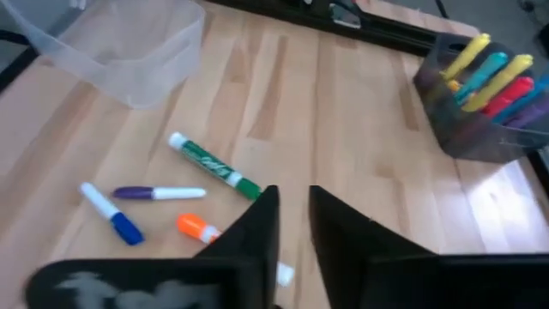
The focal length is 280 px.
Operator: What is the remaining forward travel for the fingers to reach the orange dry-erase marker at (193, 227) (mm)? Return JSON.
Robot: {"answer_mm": 127}
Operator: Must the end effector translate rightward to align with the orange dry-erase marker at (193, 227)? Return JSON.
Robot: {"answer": false}
